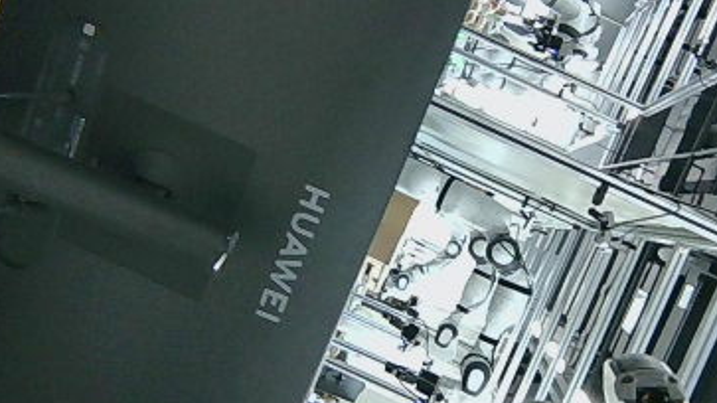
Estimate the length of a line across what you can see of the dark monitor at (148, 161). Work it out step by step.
Real size: about 28.6 cm
Endpoints: (5, 102), (365, 250)
Size in the image = sqrt((365 - 5)^2 + (250 - 102)^2) = 389 px
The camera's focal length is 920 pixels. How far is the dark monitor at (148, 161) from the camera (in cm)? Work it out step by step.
Depth = focal length * real size / size in the image = 920 * 28.6 / 389 = 67.6 cm
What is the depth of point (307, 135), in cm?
65.2
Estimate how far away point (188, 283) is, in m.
0.674
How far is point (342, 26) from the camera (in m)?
0.641
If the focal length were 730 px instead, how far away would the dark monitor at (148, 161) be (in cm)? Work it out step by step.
Depth = focal length * real size / size in the image = 730 * 28.6 / 389 = 53.7 cm
